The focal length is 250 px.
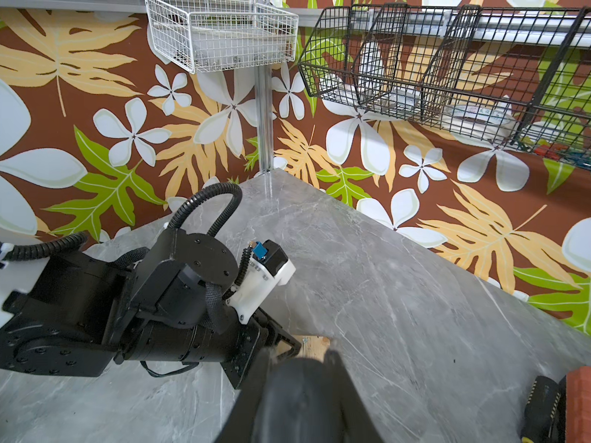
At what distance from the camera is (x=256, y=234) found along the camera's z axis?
0.588 meters

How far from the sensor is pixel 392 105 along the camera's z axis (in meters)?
0.435

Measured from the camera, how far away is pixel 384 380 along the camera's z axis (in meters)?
0.361

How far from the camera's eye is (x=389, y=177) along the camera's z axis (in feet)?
1.944

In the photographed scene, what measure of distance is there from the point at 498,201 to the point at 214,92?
67.6 centimetres

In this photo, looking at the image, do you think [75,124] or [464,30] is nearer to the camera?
[464,30]

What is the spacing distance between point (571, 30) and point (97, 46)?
0.712m

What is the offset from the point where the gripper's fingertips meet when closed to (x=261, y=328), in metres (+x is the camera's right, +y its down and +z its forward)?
(-0.038, 0.059, 0.179)

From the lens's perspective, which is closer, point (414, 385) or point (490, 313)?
point (414, 385)

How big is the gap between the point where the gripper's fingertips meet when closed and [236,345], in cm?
21.1

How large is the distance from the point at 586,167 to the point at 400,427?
14.00 inches

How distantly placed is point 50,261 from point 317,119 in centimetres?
61.0

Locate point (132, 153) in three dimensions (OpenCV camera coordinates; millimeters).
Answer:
(-373, -145, 565)

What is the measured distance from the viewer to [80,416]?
1.050ft

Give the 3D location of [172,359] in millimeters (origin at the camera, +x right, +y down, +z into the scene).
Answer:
(-118, 123, 238)

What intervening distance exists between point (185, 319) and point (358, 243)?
0.435m

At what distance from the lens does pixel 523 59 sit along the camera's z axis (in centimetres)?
36.1

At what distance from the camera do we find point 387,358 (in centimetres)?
38.5

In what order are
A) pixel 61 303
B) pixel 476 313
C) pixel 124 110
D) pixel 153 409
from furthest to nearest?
pixel 124 110 → pixel 476 313 → pixel 153 409 → pixel 61 303

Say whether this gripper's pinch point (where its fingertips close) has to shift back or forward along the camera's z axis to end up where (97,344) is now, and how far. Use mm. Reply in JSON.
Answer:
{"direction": "forward", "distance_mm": 96}

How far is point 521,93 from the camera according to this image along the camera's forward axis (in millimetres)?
376

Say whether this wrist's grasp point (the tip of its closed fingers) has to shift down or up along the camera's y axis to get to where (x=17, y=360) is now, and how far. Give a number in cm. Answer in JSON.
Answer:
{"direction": "down", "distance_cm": 3.9}

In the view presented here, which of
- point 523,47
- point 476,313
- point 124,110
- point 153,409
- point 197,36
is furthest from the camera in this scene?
point 124,110

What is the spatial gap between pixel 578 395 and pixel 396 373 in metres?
0.212

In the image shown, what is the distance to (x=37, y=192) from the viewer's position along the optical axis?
0.476 meters

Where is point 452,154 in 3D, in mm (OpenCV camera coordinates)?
(303, -120, 480)

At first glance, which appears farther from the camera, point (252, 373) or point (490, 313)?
point (490, 313)
